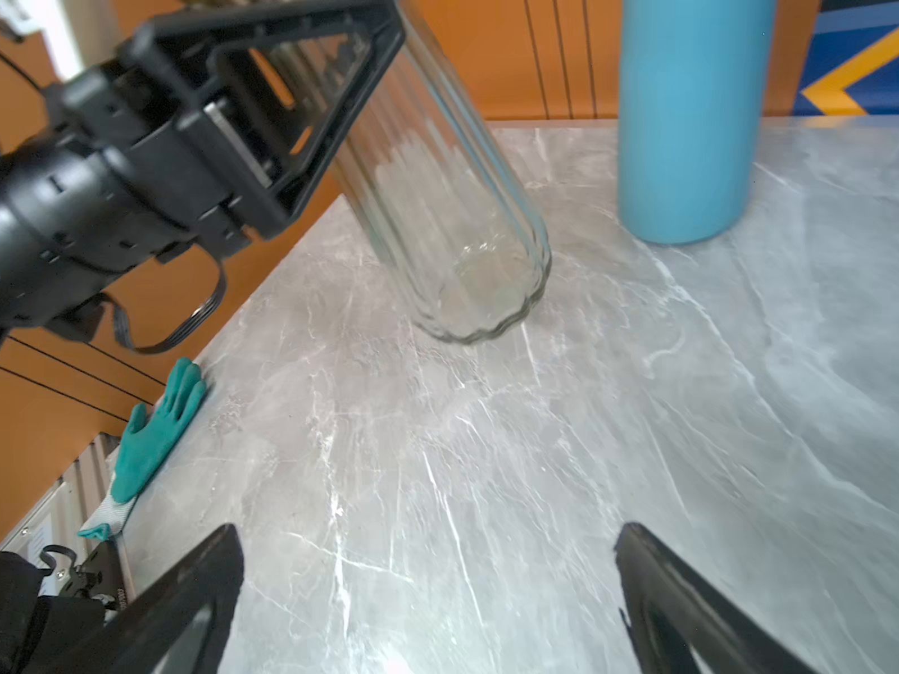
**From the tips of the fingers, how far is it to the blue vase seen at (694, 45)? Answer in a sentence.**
The gap is 296 mm.

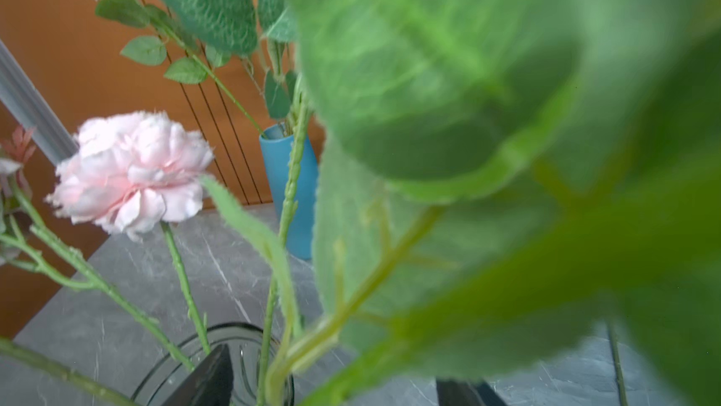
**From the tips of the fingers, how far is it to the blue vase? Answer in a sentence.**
The gap is 343 mm.

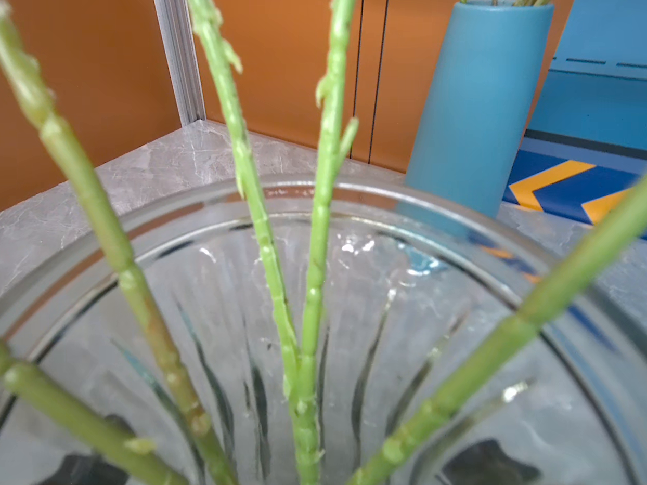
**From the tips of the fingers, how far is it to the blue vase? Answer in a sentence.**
The gap is 294 mm.

